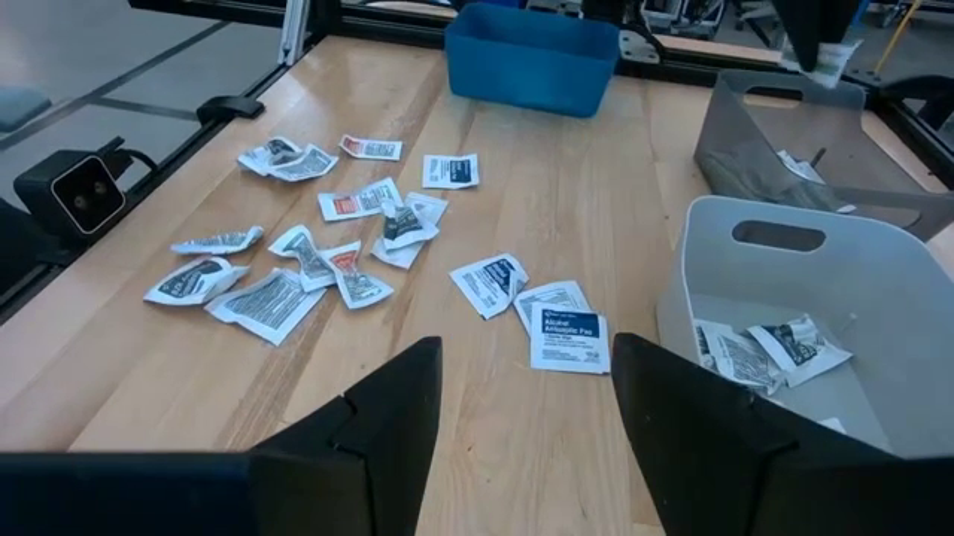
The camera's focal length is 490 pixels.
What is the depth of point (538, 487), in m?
0.242
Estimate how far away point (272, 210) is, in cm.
38.1
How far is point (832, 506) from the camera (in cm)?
4.8
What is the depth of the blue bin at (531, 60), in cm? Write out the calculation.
Real size ≈ 17.2 cm
Edge pixels: (447, 44), (611, 73)
Size in pixels = √((611 − 447)² + (73 − 44)²) = 167 px
Distance = focal length × real size / size in pixels = 490 × 17.2 / 167 = 50.5 cm
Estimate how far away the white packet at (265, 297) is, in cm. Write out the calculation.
Real size ≈ 4.5 cm
Edge pixels: (248, 329), (283, 268)
Size in pixels = √((283 − 248)² + (329 − 268)²) = 70 px
Distance = focal length × real size / size in pixels = 490 × 4.5 / 70 = 31.5 cm
